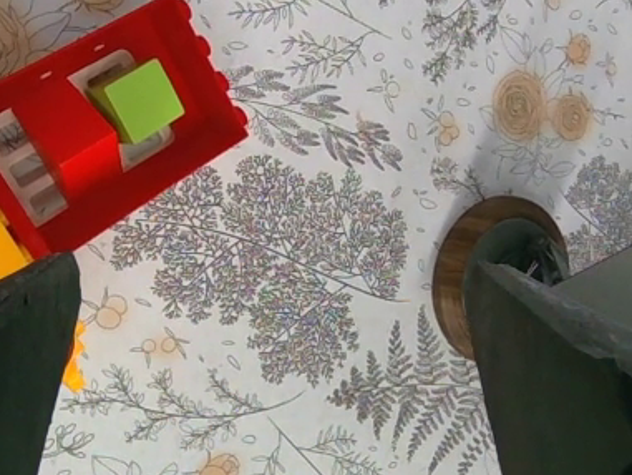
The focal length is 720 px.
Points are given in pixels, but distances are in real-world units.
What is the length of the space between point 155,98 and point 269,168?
2.96 inches

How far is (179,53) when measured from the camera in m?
0.275

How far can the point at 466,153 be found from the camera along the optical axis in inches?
15.13

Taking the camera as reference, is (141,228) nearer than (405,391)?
Yes

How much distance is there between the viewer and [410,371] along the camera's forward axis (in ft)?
1.257

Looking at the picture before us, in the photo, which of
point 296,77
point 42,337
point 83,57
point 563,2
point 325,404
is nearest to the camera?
point 42,337

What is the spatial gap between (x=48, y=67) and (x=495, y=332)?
191 mm

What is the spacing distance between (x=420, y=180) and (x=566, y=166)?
104 millimetres

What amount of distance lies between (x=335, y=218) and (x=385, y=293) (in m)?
0.049

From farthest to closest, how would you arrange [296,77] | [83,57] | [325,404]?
[325,404] > [296,77] > [83,57]

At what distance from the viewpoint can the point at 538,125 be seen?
0.406 meters

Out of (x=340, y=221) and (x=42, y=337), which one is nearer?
(x=42, y=337)

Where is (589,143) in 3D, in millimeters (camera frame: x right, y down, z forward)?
(162, -56, 428)

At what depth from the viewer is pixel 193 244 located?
317mm

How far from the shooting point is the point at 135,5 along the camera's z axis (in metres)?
0.291

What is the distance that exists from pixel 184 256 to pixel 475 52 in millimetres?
190

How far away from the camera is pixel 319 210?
1.133 ft

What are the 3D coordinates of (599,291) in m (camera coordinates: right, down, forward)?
(0.125, 0.023, 0.322)

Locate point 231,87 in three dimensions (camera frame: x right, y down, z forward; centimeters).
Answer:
(-3.8, -6.8, 31.6)

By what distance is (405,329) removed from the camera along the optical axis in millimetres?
378

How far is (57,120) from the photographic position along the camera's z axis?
262 mm

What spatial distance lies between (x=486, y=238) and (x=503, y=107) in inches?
2.90

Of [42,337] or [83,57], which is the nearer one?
[42,337]
